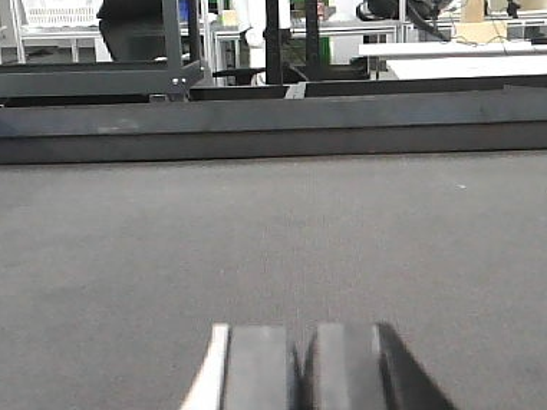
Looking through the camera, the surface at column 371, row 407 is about 90 mm away.
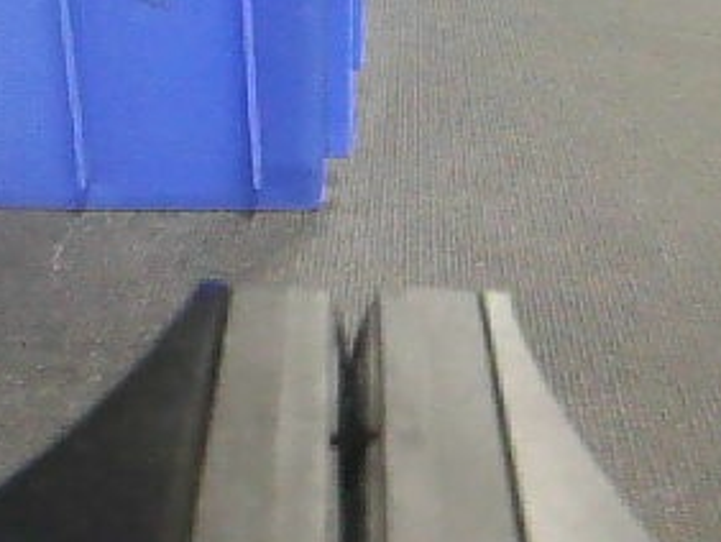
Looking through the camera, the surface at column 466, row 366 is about 101 mm away.
